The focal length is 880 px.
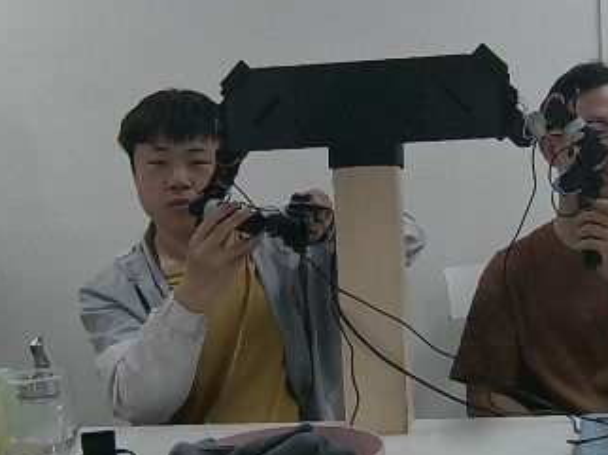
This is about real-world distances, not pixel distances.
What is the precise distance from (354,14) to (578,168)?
4.556 ft

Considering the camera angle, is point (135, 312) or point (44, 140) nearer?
point (135, 312)

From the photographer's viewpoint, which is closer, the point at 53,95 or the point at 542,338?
the point at 542,338

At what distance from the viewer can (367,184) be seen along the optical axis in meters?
1.274

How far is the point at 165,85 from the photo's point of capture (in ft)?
8.620

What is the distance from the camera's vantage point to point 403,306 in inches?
50.03

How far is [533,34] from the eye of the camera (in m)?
2.451

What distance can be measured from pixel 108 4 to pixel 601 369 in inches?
70.49

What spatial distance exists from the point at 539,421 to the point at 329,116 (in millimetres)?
550

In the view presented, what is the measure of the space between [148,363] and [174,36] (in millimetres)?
1432

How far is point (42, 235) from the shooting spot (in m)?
2.703

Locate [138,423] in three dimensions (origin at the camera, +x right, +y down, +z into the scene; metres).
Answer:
(-0.271, 0.324, 1.460)

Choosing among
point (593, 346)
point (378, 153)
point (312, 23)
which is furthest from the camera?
point (312, 23)

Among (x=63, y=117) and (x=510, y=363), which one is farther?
(x=63, y=117)

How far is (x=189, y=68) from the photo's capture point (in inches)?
102.90

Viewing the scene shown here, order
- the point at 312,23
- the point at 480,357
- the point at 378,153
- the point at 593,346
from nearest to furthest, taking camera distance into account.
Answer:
1. the point at 378,153
2. the point at 593,346
3. the point at 480,357
4. the point at 312,23

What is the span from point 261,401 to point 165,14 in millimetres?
1390

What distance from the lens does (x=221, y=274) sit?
1316 mm

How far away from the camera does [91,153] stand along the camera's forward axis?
2.671 m

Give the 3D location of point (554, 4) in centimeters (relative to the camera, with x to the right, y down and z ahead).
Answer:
(69.6, -62.0, 243.9)

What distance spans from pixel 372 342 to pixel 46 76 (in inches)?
69.34

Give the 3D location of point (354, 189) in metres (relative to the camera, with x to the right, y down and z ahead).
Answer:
(0.073, -0.054, 1.278)

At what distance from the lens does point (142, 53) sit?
103.80 inches
